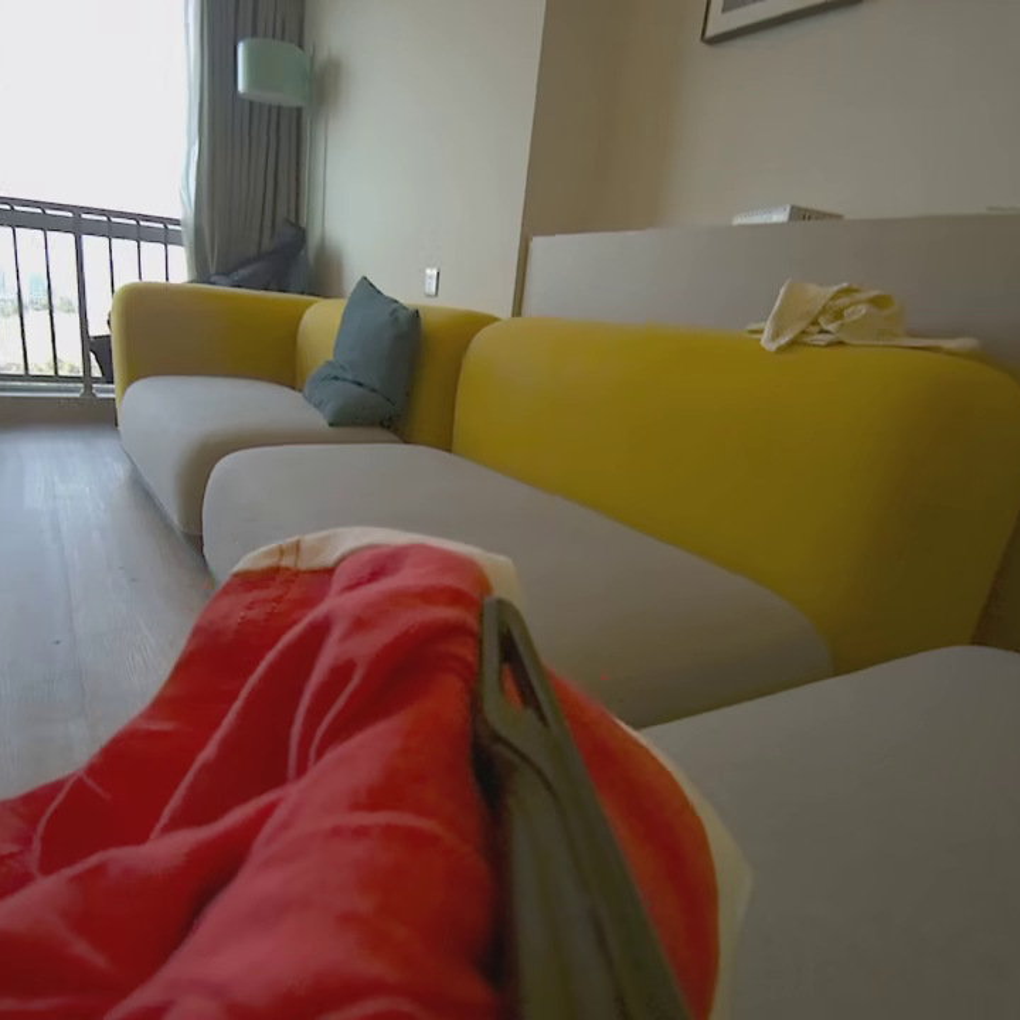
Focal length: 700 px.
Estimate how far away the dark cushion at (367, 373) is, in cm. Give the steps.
Real span ~ 32.8 cm
Opposite edges: (342, 423), (402, 304)
Span in the image = sqrt((402 - 342)**2 + (423 - 304)**2) = 133 px
Depth = focal length * real span / span in the image = 700 * 32.8 / 133 = 172.6 cm
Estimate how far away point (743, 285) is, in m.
1.30
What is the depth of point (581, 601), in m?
0.78
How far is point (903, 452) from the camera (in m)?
0.82
